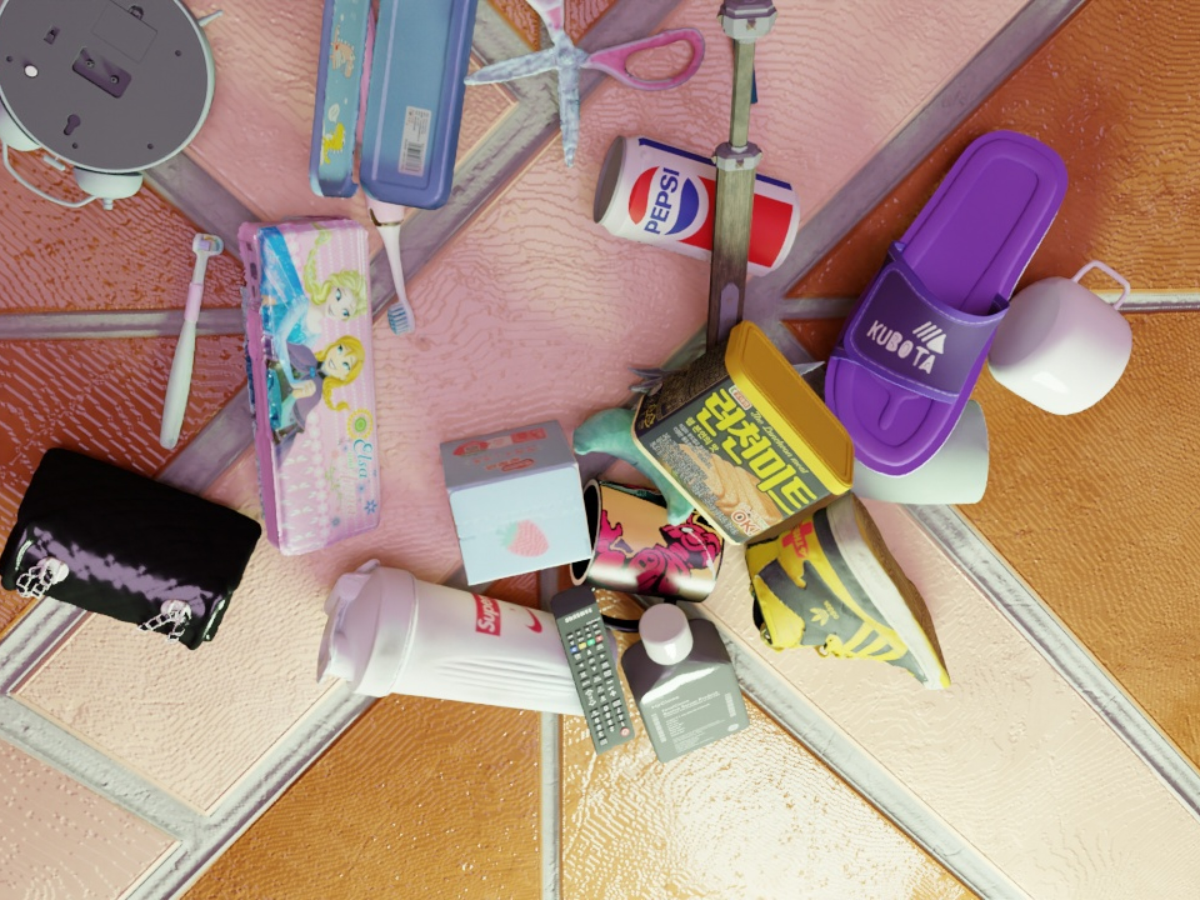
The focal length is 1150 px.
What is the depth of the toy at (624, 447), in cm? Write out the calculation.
Edge pixels: (578, 426), (692, 511)
Actual span parallel to the image plane ≈ 10.6 cm
Span in pixels = √((692 - 578)² + (511 - 426)²) = 142 px
Depth = focal length · actual span / span in pixels = 1150 · 10.6 / 142 = 85.8 cm
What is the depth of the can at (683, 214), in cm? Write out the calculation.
Edge pixels: (598, 176), (794, 238)
Actual span parallel to the image plane ≈ 14.3 cm
Span in pixels = √((794 - 598)² + (238 - 176)²) = 206 px
Depth = focal length · actual span / span in pixels = 1150 · 14.3 / 206 = 79.8 cm
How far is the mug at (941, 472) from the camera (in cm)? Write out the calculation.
Edge pixels: (854, 464), (989, 463)
Actual span parallel to the image plane ≈ 10.6 cm
Span in pixels = √((989 - 854)² + (464 - 463)²) = 135 px
Depth = focal length · actual span / span in pixels = 1150 · 10.6 / 135 = 90.3 cm
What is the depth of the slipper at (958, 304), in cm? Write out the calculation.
Edge pixels: (1024, 134), (858, 463)
Actual span parallel to the image plane ≈ 26.4 cm
Span in pixels = √((1024 - 858)² + (463 - 134)²) = 369 px
Depth = focal length · actual span / span in pixels = 1150 · 26.4 / 369 = 82.3 cm
